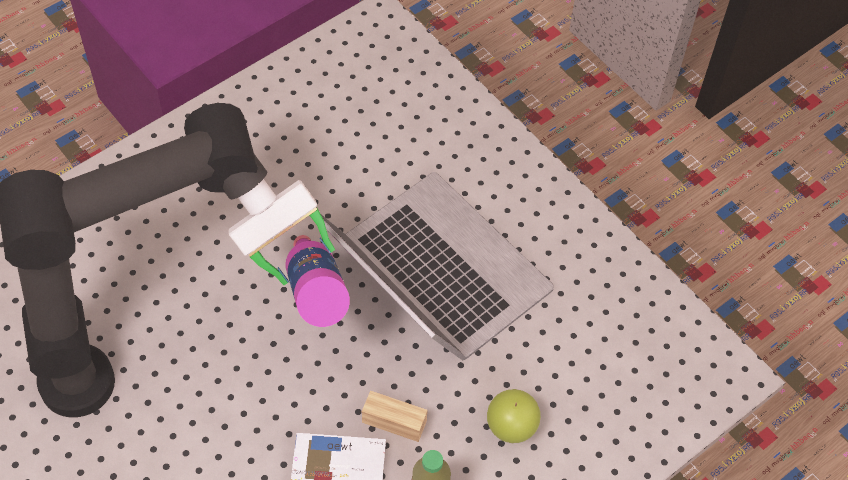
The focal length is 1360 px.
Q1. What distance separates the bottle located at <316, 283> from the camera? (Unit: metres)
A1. 1.93 m

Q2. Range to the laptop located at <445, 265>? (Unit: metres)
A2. 2.31 m

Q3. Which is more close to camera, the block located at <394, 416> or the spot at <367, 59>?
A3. the block located at <394, 416>

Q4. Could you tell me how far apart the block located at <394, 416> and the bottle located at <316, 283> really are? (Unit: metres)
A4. 0.31 m

